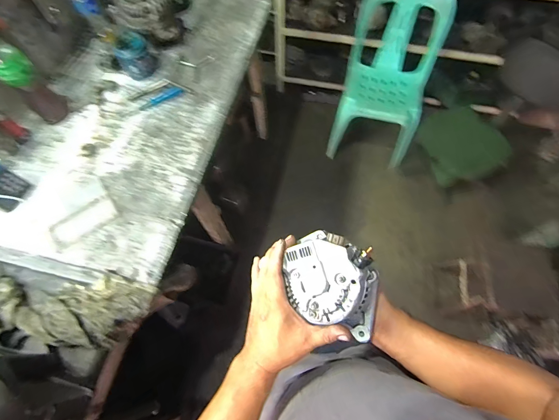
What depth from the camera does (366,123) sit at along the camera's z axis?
188.3cm

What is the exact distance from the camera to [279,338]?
0.39 metres

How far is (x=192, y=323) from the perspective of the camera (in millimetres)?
1303

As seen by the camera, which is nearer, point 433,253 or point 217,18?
point 217,18

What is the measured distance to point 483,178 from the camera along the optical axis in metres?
1.90

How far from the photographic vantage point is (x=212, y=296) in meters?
1.38

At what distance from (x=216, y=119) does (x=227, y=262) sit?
755 millimetres

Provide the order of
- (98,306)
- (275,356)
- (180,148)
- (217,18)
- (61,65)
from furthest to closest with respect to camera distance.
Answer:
(217,18) → (61,65) → (180,148) → (98,306) → (275,356)

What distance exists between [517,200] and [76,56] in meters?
2.26

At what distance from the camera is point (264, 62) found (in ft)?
6.67

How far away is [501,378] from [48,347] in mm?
825

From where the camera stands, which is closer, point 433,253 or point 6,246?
point 6,246

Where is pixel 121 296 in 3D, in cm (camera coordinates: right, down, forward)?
(-36.2, 19.7, 68.9)

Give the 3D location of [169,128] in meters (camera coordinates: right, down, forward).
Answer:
(-0.325, -0.240, 0.892)

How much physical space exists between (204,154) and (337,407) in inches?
27.47

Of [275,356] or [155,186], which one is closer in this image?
[275,356]

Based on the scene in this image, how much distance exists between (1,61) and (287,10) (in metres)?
1.45

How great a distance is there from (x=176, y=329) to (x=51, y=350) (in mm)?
677

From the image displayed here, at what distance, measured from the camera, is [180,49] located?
1030 millimetres

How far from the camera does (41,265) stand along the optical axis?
0.73 metres

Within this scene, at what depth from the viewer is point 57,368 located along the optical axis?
60.7 cm

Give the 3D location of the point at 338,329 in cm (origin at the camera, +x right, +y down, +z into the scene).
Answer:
(7.6, 15.4, 38.8)

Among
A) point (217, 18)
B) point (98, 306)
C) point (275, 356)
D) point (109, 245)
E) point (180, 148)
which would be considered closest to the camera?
point (275, 356)
